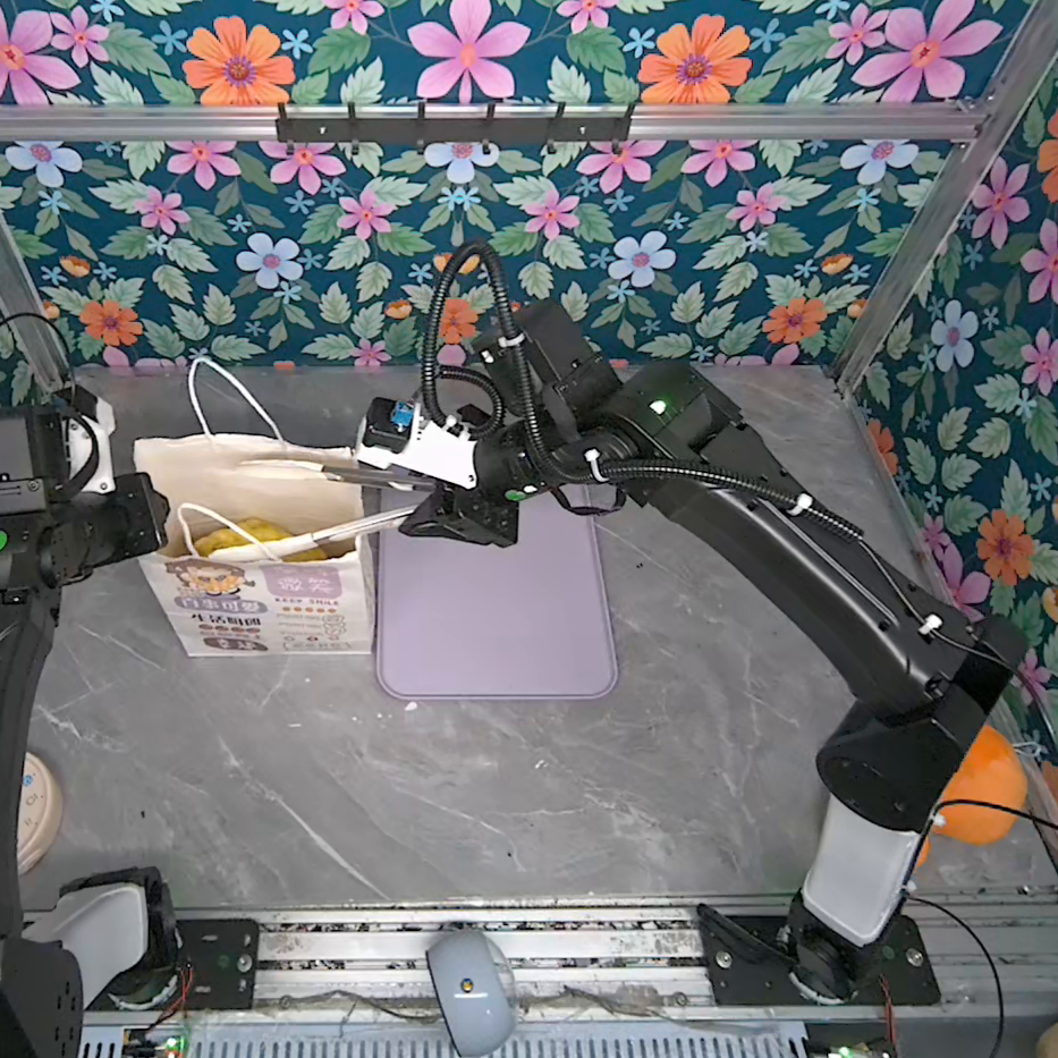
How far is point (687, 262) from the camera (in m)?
1.126
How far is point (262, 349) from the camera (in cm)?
124.5
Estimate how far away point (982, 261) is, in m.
0.991
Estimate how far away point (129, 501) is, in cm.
67.1
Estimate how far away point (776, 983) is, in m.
0.741
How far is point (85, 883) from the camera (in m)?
0.665
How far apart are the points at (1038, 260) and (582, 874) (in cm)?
80.9
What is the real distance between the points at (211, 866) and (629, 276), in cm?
88.1
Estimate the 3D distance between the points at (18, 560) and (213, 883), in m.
0.479
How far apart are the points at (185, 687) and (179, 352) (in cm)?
52.9
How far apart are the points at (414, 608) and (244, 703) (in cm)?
21.9
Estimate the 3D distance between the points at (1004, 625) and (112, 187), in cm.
99.9
